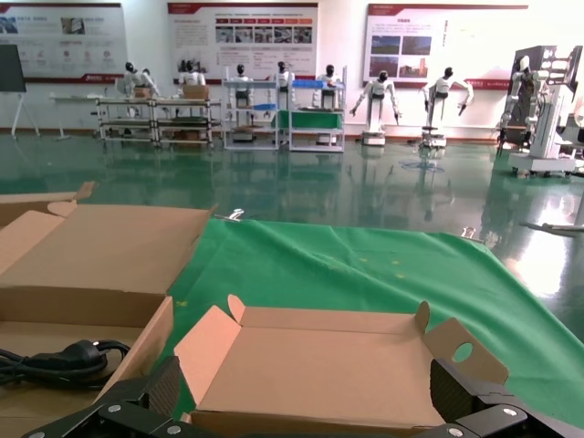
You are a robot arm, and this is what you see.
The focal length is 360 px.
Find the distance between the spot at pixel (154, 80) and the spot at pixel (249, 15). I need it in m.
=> 1.73 meters
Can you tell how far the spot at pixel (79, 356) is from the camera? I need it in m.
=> 0.35 meters
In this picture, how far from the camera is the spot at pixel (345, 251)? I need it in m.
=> 0.67 meters
